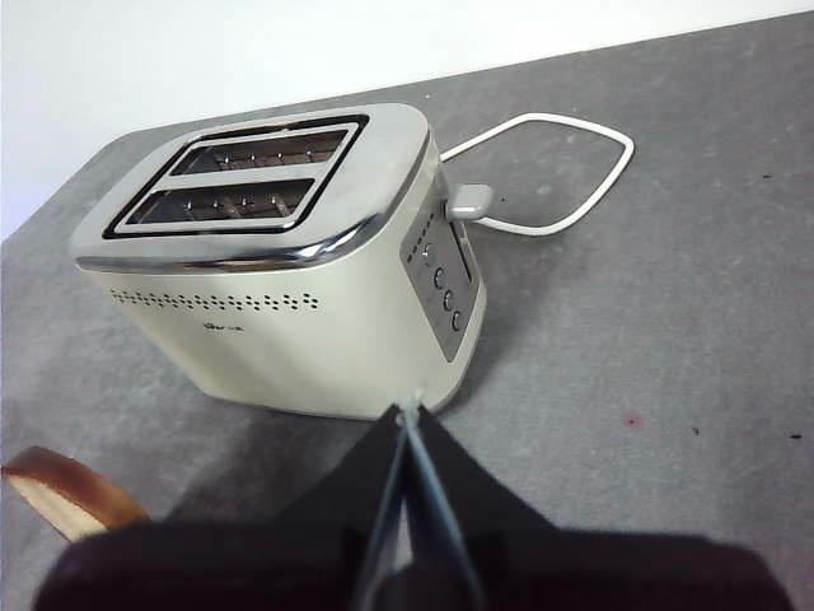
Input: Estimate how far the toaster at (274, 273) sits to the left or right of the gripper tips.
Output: 76 mm to the left
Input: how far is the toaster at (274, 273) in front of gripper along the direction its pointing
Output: Approx. 178 mm
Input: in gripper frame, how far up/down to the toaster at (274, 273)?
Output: 24 mm down
